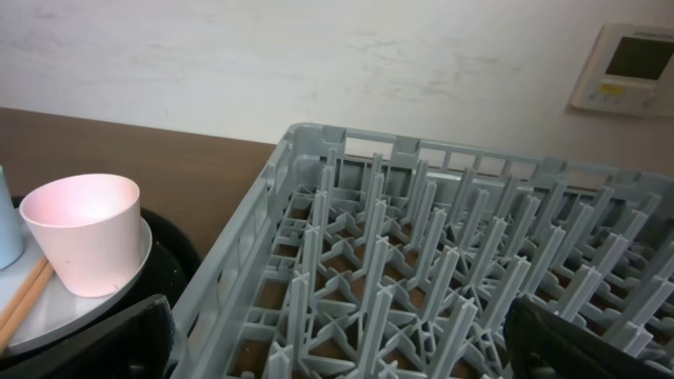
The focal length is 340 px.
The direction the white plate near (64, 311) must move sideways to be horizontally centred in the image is right.
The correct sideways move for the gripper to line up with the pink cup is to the left.
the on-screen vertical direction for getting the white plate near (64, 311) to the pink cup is up
